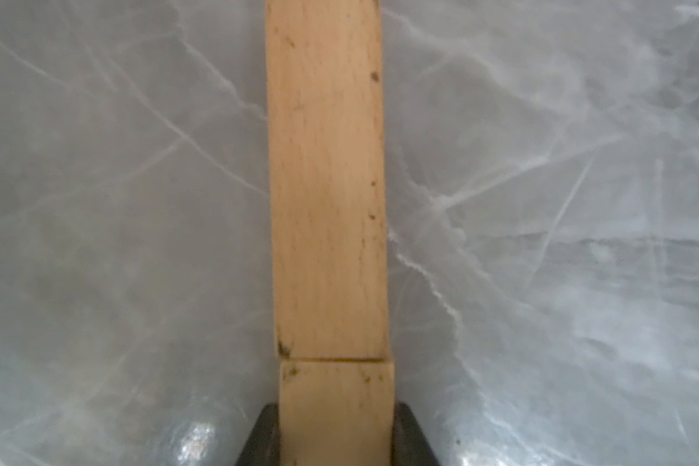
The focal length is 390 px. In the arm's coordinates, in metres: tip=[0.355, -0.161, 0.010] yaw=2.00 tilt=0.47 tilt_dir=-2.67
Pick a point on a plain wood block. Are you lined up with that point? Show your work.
Plain wood block: pixel (337, 397)
Going straight down, the gripper lands at: (332, 428)
Error right in the image ≈ 0.001 m
Error up in the image ≈ 0.013 m
Image right, in the arm's axes = (cos(yaw), sin(yaw)) = (cos(2.00), sin(2.00)) = (-0.416, 0.909)
Image up, in the arm's axes = (-sin(yaw), cos(yaw)) = (-0.909, -0.416)
Move = error right × image right + error up × image up = 0.001 × (-0.416, 0.909) + 0.013 × (-0.909, -0.416) = (-0.012, -0.004) m
New position = tip + move = (0.355, -0.161) + (-0.012, -0.004) = (0.343, -0.165) m
Distance to move = √((-0.012)² + (-0.004)²) = 0.013 m
Lined up (within 0.02 m)? 0.013 < 0.02, so yes
